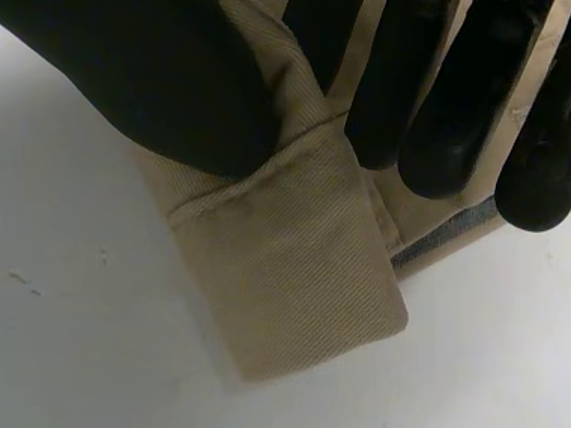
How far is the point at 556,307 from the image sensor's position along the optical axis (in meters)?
0.181

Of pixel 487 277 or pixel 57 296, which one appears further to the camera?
pixel 487 277

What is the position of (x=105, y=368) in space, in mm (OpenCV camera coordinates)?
(-37, 33, 129)

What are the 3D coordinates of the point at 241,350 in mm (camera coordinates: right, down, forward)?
(-10, 31, 138)

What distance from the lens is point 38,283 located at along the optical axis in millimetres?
129

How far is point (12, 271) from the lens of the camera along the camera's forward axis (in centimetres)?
12.8

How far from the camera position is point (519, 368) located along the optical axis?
0.169 metres

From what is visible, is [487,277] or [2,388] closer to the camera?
[2,388]

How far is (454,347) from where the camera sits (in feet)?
0.534

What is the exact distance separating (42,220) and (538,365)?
141mm

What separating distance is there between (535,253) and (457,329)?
43 millimetres

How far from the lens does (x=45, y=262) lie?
0.130m

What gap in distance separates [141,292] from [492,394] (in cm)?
10.0

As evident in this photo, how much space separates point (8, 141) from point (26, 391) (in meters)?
0.052

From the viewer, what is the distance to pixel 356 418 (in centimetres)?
14.7

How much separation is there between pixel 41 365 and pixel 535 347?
134 millimetres

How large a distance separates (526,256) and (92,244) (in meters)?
0.129

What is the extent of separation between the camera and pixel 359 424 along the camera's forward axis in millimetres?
147

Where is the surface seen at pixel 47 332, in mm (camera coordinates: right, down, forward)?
(-48, 24, 127)

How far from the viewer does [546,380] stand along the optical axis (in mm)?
171
